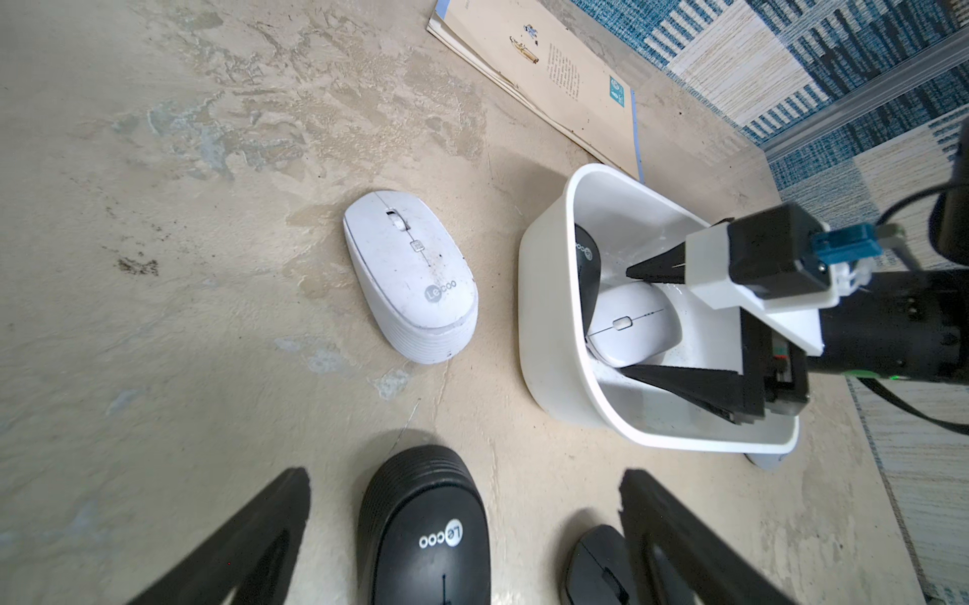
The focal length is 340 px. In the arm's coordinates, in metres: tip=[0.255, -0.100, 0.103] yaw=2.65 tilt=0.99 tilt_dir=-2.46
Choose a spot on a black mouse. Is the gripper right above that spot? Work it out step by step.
Black mouse: at (422, 526)
Going straight down, the gripper lands at: (390, 472)
Gap right in the image: about 0.011 m
Gap up in the image: about -0.019 m
Image right, in the arm's axes = (cos(yaw), sin(yaw)) = (cos(2.65), sin(2.65)) = (-0.882, 0.472)
Image up, in the arm's axes = (-sin(yaw), cos(yaw)) = (-0.472, -0.882)
Move = gap right * image right + gap up * image up = 0.011 * (-0.882, 0.472) + (-0.019) * (-0.472, -0.882) = (-0.001, 0.022) m
Goal = tip + move = (0.255, -0.100) + (-0.001, 0.022) = (0.254, -0.078) m
Length of the move = sqrt((-0.001)^2 + 0.022^2) = 0.022 m
Lined up (within 0.02 m)? 0.022 >= 0.02, so no
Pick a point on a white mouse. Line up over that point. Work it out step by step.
White mouse: at (634, 328)
Going straight down, the gripper lands at: (390, 472)
Gap right in the image: about 0.174 m
Gap up in the image: about 0.086 m
Image right, in the arm's axes = (cos(yaw), sin(yaw)) = (cos(2.65), sin(2.65)) = (-0.882, 0.472)
Image up, in the arm's axes = (-sin(yaw), cos(yaw)) = (-0.472, -0.882)
Move = gap right * image right + gap up * image up = 0.174 * (-0.882, 0.472) + 0.086 * (-0.472, -0.882) = (-0.194, 0.006) m
Goal = tip + move = (0.255, -0.100) + (-0.194, 0.006) = (0.061, -0.094) m
Length of the move = sqrt((-0.194)^2 + 0.006^2) = 0.194 m
Already lined up (within 0.02 m)? 0.194 >= 0.02, so no
